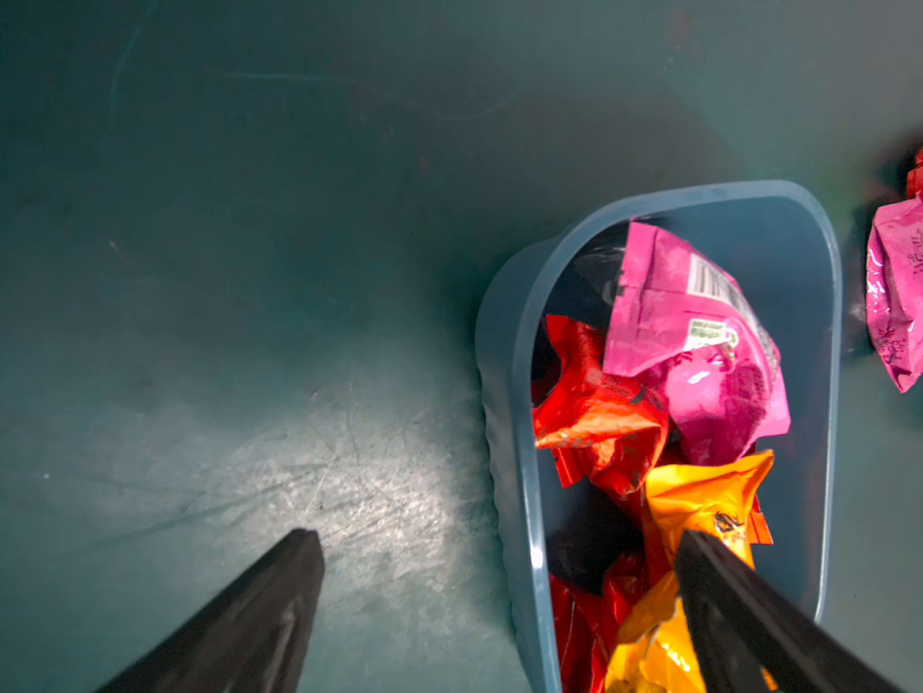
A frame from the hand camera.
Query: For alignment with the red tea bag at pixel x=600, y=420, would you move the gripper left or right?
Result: Right.
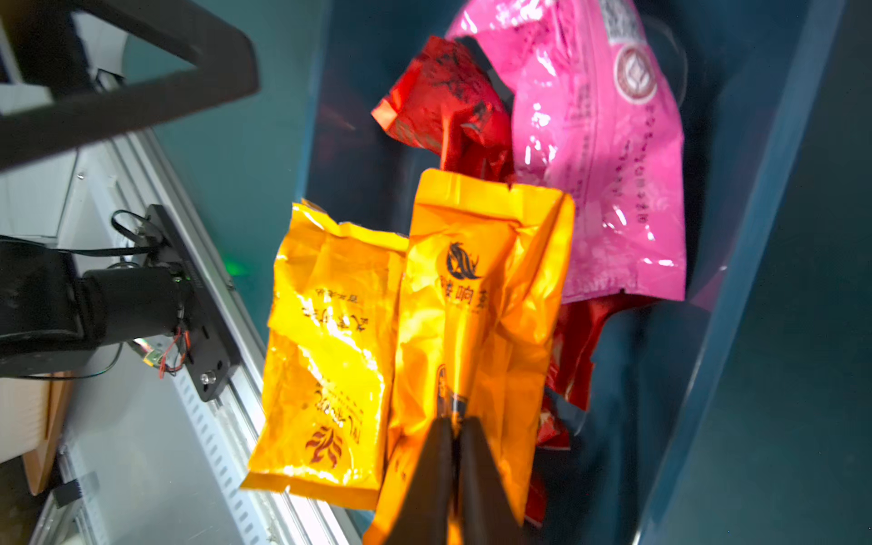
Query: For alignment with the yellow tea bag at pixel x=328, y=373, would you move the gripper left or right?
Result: Left.
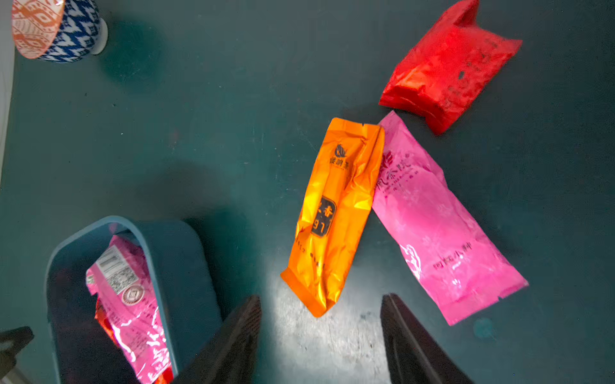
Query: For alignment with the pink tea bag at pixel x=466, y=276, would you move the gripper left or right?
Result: Right.
